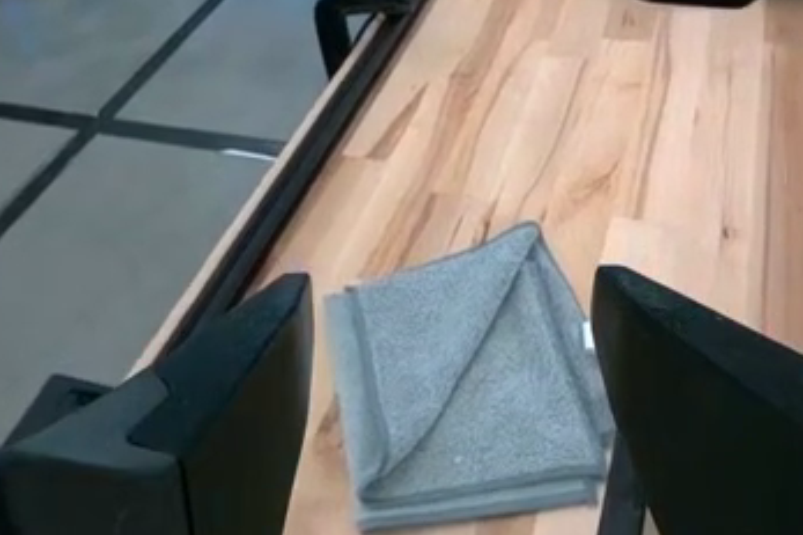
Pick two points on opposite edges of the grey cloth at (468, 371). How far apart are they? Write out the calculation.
True size ≈ 15.8 cm
Edge pixels: (451, 257), (491, 516)
Size in the image = √((491 - 451)² + (516 - 257)²) = 262 px
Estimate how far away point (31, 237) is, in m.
1.90
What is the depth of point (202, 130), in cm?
211.6
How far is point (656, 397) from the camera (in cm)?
8.6
